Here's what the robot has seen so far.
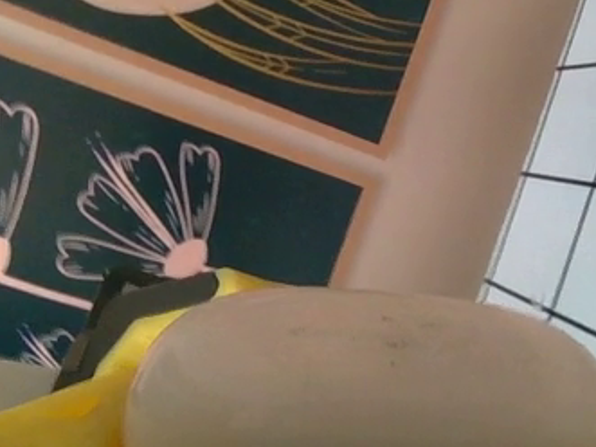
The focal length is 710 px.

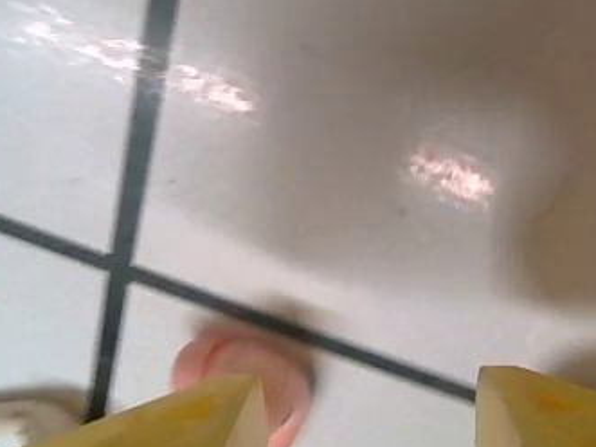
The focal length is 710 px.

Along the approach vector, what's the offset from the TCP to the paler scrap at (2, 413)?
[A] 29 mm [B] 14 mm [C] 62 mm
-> A
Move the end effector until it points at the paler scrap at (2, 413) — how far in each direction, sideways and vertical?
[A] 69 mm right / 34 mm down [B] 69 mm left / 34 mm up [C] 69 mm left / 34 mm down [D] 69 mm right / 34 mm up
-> C
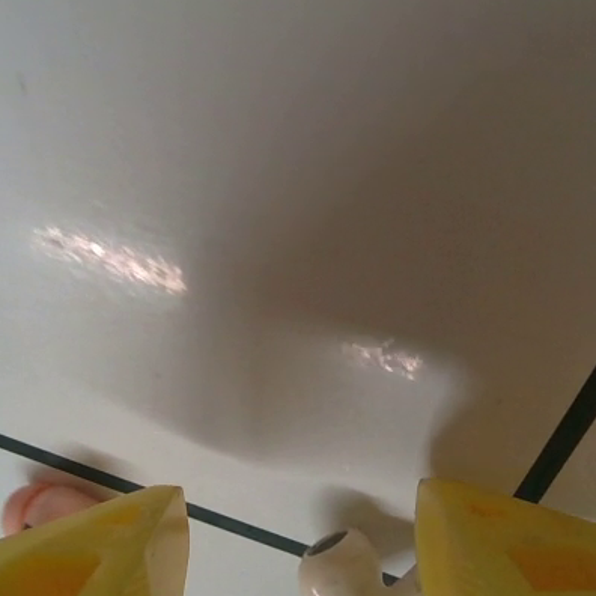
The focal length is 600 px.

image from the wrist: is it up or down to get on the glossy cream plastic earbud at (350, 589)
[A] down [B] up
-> A
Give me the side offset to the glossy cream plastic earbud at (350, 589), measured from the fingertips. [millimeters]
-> 8 mm right
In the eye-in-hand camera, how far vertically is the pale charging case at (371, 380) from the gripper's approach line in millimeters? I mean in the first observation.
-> 19 mm up
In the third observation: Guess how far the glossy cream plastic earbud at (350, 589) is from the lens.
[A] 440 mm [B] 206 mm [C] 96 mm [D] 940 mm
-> C
